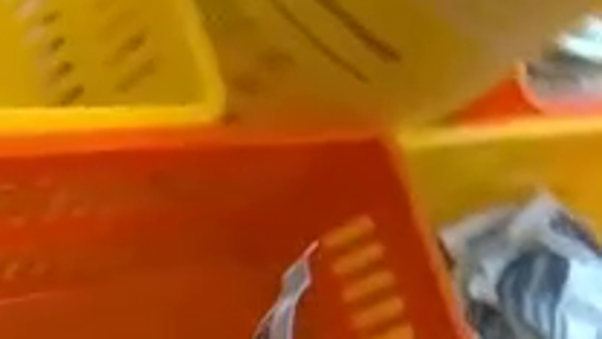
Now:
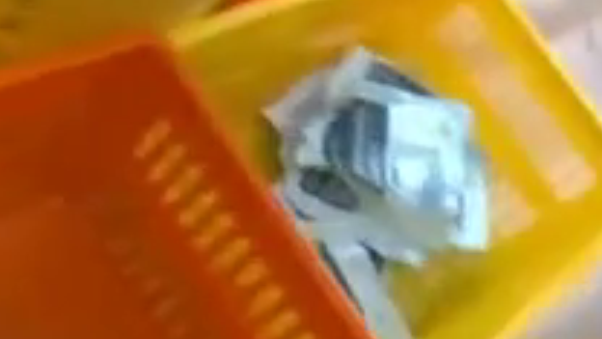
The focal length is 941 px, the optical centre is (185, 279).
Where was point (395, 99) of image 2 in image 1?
[577, 255]
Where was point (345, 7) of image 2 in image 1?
[552, 152]
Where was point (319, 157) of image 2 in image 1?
[491, 293]
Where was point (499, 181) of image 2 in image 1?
out of view
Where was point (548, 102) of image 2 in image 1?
out of view
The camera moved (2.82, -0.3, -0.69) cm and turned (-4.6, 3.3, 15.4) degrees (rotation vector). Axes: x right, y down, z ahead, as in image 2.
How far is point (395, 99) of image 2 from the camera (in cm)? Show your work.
Same point in image 1: (577, 255)
Lens distortion: small
With the camera's turn undone = (577, 255) rotated by (4.6, -3.3, -15.4) degrees = (489, 86)
Disparity in x = 489 - 395 = 94 px
Pixels from centre = 489 - 185 = 304 px
Depth = (focal length × move right - pixels from centre × move ahead) / disparity = (941 × 2.82 - 304 × (-0.69)) / 94 = (2653.62 - (-209.76)) / 94 = 2863.38 / 94 = 30.5 cm
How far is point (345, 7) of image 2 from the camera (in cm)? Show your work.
Same point in image 1: (552, 152)
Lens distortion: small
With the camera's turn undone = (552, 152) rotated by (4.6, -3.3, -15.4) degrees = (441, -8)
Disparity in x = 441 - 345 = 96 px
Pixels from centre = 441 - 185 = 256 px
Depth = (focal length × move right - pixels from centre × move ahead) / disparity = (941 × 2.82 - 256 × (-0.69)) / 96 = (2653.62 - (-176.64)) / 96 = 2830.26 / 96 = 29.5 cm
